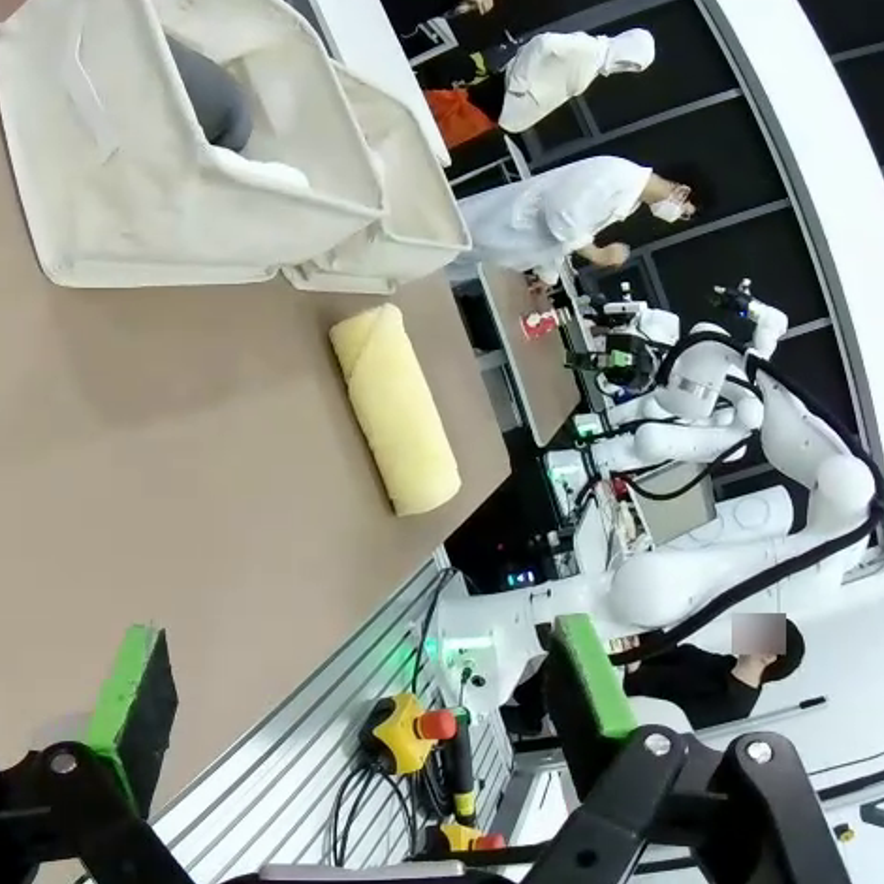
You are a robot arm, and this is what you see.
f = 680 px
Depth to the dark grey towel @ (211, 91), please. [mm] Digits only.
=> 485
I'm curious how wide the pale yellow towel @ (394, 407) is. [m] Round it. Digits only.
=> 0.08
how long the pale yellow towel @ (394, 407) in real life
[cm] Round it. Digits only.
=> 21
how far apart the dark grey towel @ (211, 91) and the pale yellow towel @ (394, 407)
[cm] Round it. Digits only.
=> 34
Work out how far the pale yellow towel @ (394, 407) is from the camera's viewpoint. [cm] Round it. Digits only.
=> 67
